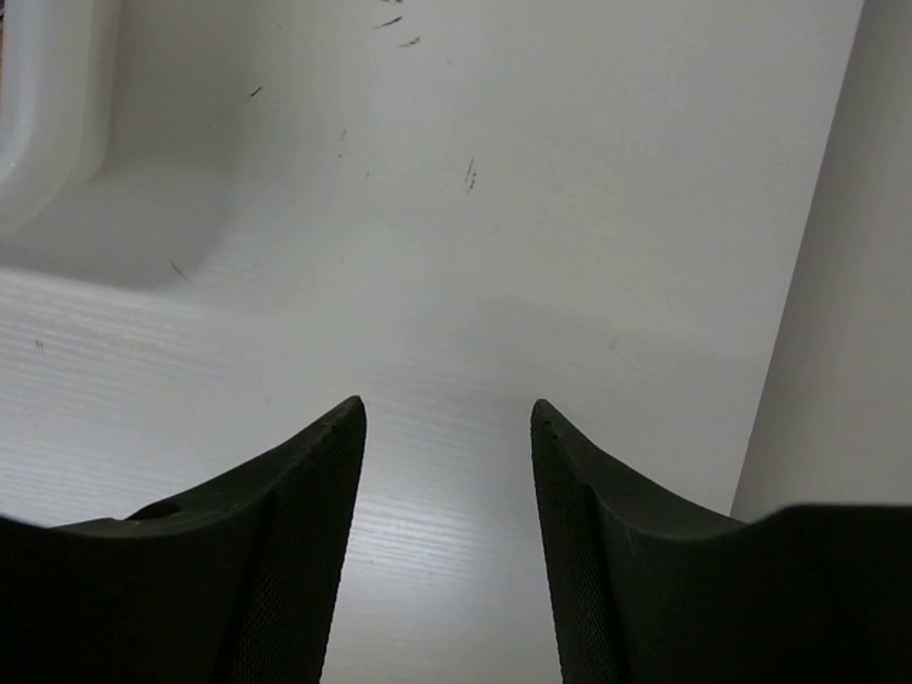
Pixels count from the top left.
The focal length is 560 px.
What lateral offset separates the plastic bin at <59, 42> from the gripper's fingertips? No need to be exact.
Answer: Left 109 millimetres
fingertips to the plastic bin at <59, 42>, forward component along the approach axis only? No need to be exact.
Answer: Roughly 80 millimetres
